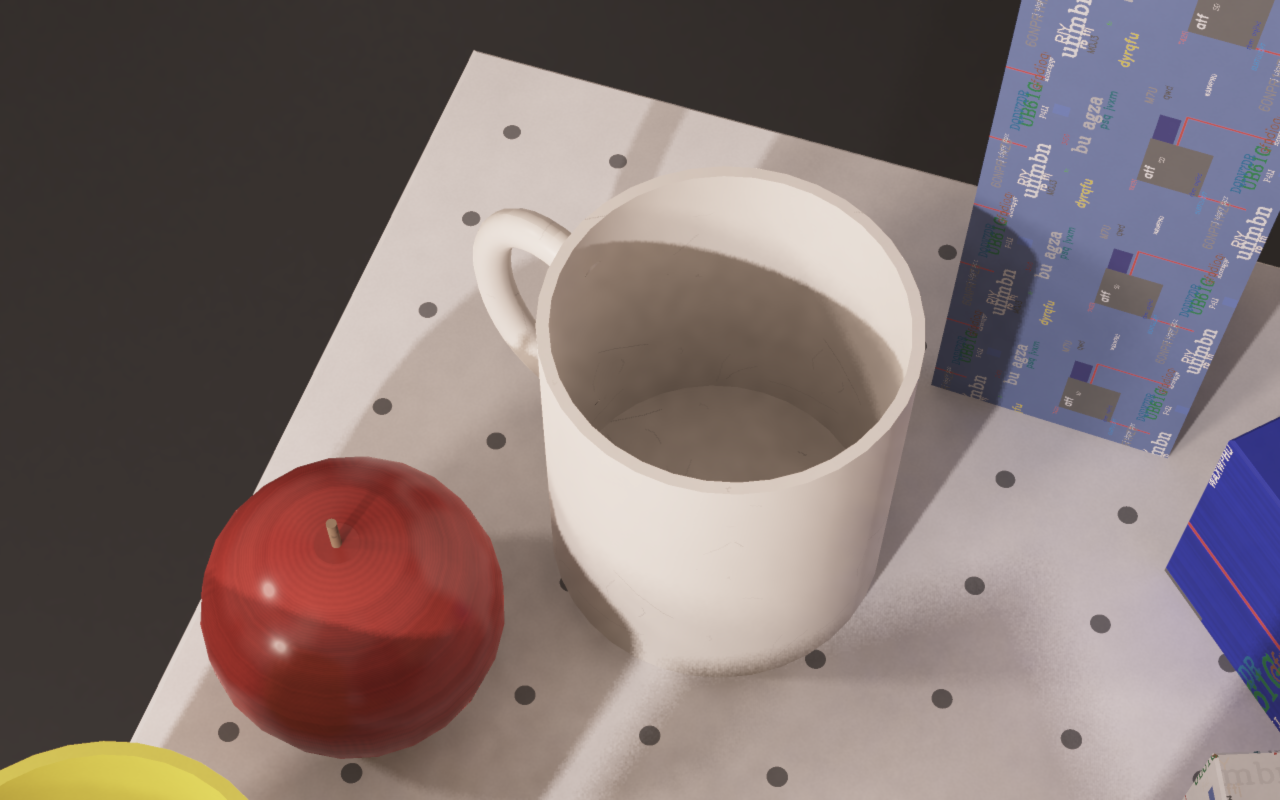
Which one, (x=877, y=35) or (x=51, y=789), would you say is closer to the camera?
(x=51, y=789)

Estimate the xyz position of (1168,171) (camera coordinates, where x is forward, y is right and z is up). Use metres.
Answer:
(0.478, 0.122, 0.053)

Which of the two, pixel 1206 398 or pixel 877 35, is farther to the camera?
pixel 877 35

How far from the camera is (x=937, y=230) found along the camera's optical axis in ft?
2.023

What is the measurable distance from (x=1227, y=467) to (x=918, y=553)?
9.3 centimetres

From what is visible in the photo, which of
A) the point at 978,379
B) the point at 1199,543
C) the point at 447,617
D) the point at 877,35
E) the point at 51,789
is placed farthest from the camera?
the point at 877,35

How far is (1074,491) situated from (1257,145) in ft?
0.457

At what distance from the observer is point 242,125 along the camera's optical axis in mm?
1409

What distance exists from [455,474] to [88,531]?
0.735m

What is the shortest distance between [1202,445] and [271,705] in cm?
26.7

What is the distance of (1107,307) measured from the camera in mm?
529

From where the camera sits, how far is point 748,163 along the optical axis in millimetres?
629

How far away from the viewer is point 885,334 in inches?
20.05

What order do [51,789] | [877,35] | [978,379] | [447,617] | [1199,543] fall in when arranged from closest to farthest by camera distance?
[51,789], [447,617], [1199,543], [978,379], [877,35]

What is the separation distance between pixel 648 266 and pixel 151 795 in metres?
0.177

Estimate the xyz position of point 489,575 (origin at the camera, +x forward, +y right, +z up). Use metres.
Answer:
(0.504, -0.037, -0.043)

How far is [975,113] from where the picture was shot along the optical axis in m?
1.415

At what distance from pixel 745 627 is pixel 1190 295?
13.8 centimetres

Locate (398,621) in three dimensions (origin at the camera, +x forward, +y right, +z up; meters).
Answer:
(0.482, -0.056, -0.052)

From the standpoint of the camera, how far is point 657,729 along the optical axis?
0.536 meters

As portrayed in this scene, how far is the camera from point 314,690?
1.584 ft

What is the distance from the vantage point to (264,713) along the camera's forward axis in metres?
0.493

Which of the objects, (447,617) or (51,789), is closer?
(51,789)
